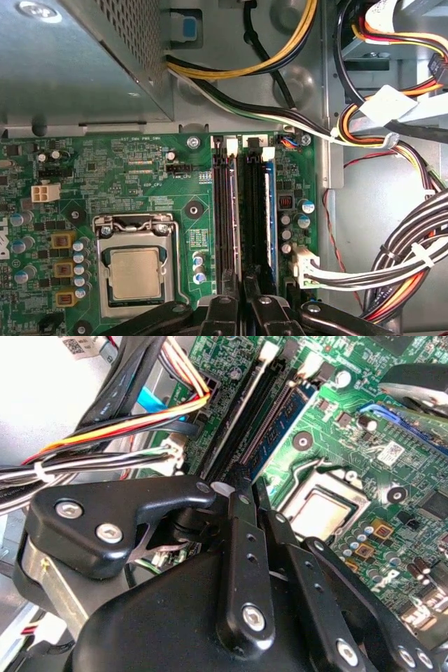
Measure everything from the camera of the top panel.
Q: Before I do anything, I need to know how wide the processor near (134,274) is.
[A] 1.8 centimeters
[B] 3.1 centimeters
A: B
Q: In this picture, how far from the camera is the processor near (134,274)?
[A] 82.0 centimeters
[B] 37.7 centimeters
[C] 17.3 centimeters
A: C
